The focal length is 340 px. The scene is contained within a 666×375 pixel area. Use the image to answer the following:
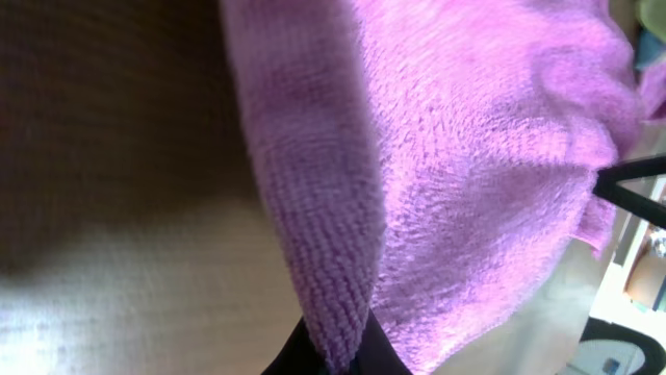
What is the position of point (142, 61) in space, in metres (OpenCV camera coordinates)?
(-0.050, -0.033, 0.087)

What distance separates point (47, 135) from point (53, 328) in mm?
53

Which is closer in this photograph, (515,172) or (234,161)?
(234,161)

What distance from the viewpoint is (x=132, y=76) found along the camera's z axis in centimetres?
8.7

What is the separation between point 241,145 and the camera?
0.11 metres

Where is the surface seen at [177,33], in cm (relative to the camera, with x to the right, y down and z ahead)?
(-4.3, -4.2, 9.1)

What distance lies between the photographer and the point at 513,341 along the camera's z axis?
0.40 m

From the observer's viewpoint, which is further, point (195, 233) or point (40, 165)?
point (195, 233)

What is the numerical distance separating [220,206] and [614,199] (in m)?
0.23

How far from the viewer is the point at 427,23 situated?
0.14 m

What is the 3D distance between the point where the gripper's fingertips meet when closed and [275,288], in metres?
0.05

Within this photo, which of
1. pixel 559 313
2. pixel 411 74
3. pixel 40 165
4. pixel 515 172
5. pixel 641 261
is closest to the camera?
pixel 40 165

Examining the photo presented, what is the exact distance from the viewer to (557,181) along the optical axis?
0.685 feet

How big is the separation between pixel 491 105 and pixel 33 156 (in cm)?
19.0

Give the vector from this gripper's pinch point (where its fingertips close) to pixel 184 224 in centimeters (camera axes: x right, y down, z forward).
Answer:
(-4.7, -2.2, 1.2)

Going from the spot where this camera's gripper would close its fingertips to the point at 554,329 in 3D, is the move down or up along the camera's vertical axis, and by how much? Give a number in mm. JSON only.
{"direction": "down", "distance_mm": 198}

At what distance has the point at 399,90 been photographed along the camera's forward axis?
0.14 m

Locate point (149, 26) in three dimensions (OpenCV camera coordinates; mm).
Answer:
(-48, -42, 86)

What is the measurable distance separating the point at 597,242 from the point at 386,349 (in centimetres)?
22.3

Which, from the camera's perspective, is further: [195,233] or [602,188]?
[602,188]

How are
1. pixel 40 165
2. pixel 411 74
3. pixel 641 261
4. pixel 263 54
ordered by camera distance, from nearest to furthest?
pixel 40 165
pixel 263 54
pixel 411 74
pixel 641 261

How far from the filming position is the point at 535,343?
1.584 feet

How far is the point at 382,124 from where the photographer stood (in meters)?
0.14

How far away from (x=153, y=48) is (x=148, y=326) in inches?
3.34

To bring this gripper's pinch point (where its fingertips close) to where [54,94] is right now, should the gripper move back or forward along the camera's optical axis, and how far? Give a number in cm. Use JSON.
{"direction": "back", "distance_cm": 1.7}

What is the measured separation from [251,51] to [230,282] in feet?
0.26

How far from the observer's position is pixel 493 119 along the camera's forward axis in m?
0.18
